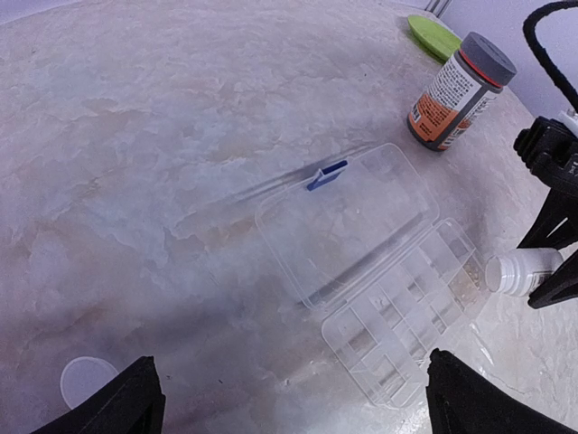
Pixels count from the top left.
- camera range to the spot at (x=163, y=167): 18.3 cm
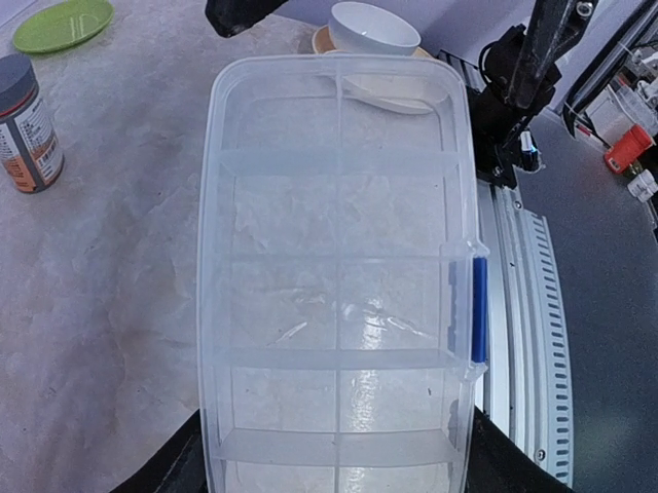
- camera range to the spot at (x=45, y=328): 19.3 cm
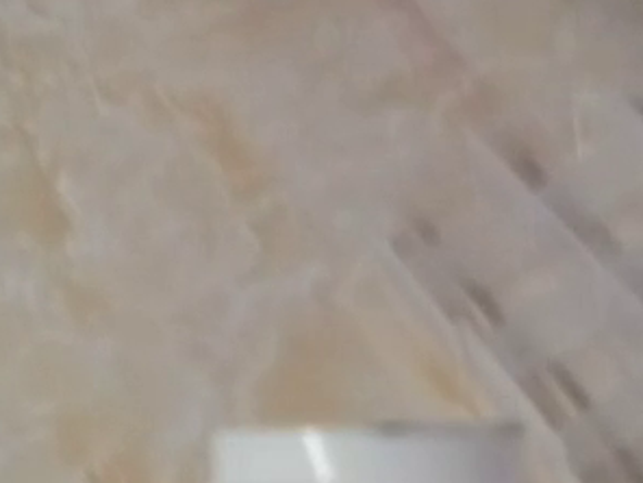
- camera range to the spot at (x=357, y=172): 27.2 cm
